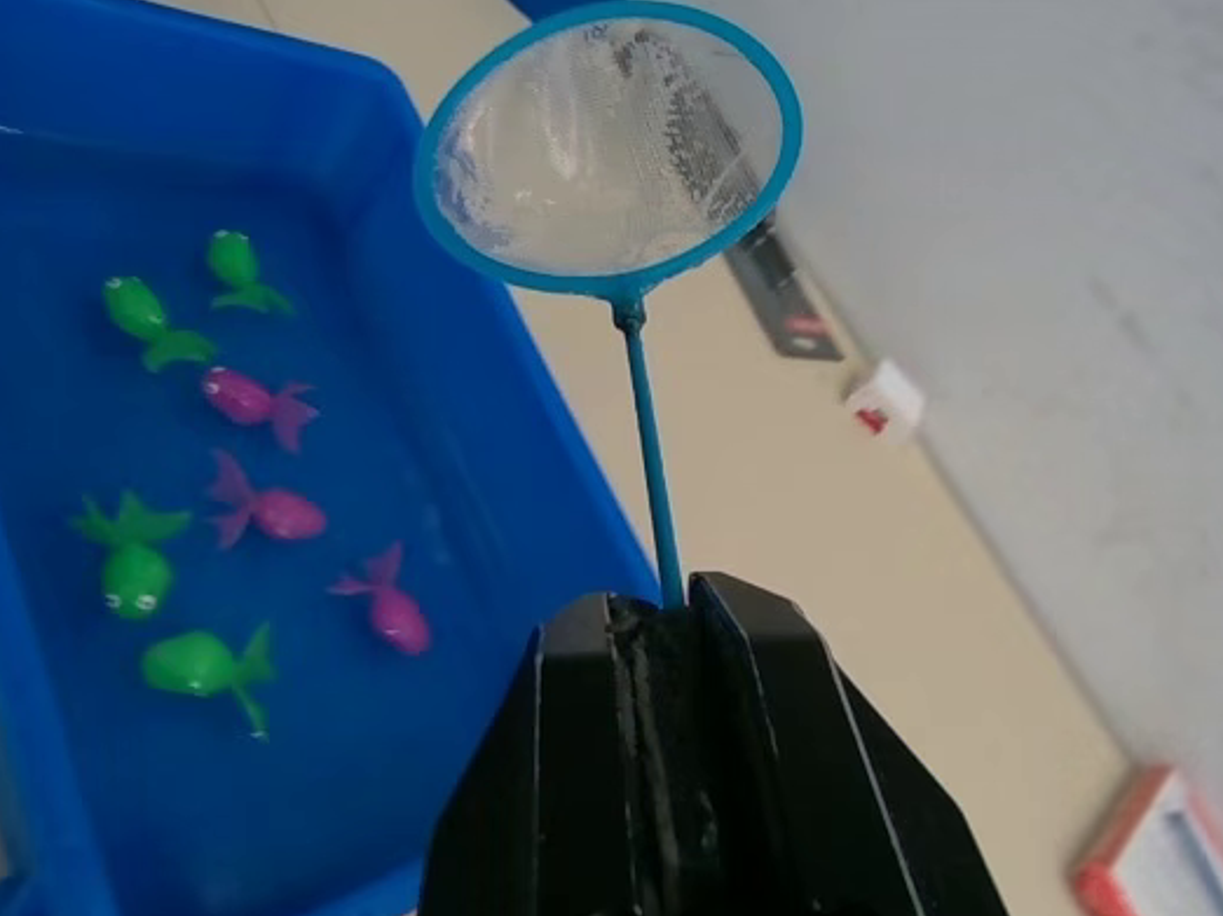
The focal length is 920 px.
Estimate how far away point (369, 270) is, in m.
0.37
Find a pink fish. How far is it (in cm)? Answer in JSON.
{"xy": [397, 619], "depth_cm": 30.2}
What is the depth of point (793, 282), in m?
0.70
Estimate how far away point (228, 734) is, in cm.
25.4
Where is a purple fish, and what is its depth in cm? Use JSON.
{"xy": [240, 397], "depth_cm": 30.3}
